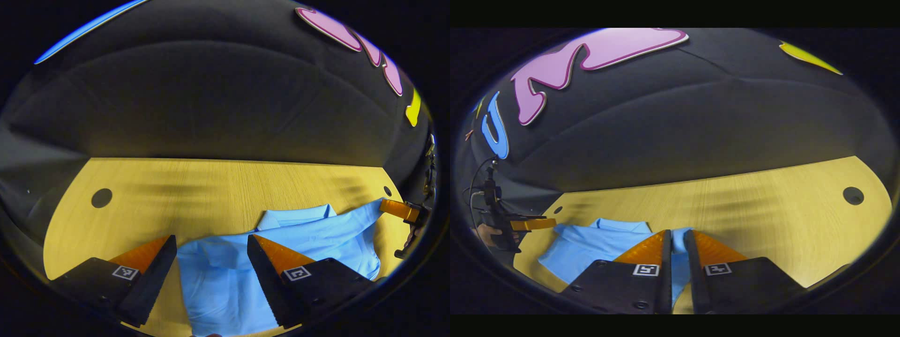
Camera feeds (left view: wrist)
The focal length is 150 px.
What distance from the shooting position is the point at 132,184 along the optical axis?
0.880 feet

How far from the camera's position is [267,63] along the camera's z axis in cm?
12.9

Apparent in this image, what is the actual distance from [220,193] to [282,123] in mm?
179

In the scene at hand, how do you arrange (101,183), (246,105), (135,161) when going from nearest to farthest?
(246,105)
(101,183)
(135,161)

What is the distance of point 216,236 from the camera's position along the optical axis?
0.206 meters

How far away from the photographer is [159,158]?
33.1 centimetres

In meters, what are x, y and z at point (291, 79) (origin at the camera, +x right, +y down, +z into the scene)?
(0.086, -0.129, 0.148)

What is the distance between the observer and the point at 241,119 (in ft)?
0.708

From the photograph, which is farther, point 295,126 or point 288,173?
point 288,173

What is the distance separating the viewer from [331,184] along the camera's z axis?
317 mm

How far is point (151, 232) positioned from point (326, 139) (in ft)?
1.244

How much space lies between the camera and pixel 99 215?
19.8 centimetres

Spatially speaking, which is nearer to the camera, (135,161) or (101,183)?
(101,183)

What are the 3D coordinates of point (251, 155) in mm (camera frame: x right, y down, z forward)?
(56, -31, 316)

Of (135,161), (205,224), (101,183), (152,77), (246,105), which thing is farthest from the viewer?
(135,161)

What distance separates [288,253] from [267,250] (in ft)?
0.062

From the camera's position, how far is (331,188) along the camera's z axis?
0.307 metres

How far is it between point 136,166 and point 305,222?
377 millimetres

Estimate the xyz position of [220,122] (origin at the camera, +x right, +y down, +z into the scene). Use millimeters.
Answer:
(-7, -78, 220)

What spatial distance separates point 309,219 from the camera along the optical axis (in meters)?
0.234

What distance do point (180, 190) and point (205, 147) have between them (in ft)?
0.337

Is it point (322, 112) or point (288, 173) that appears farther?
point (288, 173)

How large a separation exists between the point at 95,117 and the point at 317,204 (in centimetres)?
45.7
